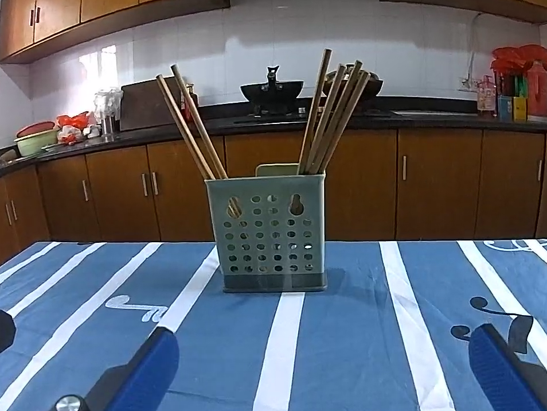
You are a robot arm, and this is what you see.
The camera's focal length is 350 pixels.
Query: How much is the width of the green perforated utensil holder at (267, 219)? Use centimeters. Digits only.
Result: 12.8
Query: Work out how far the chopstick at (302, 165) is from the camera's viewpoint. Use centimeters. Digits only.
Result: 36.9
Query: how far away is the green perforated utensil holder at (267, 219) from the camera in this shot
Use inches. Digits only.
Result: 15.5
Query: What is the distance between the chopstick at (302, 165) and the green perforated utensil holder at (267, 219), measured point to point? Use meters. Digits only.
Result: 0.074
